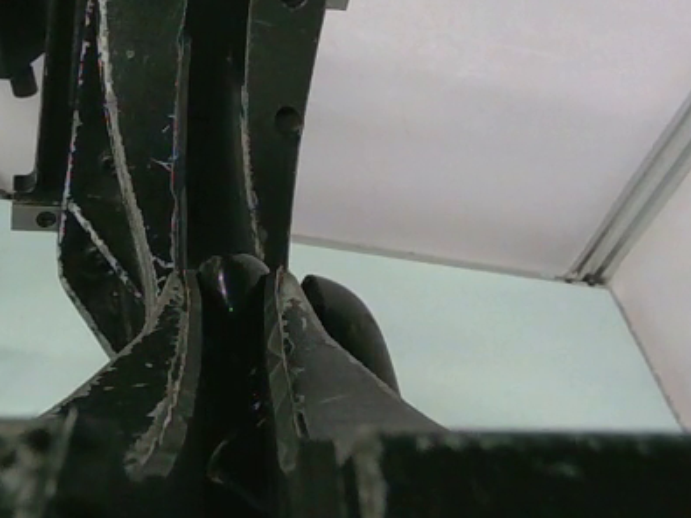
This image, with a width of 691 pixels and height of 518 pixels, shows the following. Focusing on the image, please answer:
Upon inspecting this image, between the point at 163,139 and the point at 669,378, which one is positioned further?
the point at 669,378

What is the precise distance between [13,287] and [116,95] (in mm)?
541

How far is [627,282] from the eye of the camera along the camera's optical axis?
903 mm

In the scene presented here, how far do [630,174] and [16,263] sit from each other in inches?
25.88

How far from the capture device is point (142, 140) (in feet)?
0.55

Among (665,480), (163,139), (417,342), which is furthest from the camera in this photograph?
(417,342)

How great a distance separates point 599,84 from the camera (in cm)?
78.8

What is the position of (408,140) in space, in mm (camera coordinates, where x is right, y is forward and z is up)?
(63, 810, 126)

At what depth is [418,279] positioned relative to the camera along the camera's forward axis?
2.706 feet

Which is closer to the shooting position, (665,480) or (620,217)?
(665,480)

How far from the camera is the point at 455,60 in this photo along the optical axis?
0.75 metres

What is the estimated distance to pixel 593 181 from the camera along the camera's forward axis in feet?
2.87

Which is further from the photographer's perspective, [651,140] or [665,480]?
[651,140]

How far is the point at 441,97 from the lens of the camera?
2.542 feet

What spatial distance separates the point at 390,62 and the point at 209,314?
0.66m

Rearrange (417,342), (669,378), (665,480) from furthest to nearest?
1. (669,378)
2. (417,342)
3. (665,480)

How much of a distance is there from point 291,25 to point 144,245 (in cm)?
6.5

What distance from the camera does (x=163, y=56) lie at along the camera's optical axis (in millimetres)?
169

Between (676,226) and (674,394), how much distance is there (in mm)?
173

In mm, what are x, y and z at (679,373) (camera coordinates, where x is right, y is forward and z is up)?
(327, 810, -112)

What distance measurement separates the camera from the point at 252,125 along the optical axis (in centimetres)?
18.1

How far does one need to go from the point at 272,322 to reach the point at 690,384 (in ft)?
2.53

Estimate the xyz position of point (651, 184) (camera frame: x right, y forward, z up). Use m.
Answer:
(0.326, 0.861, 0.083)
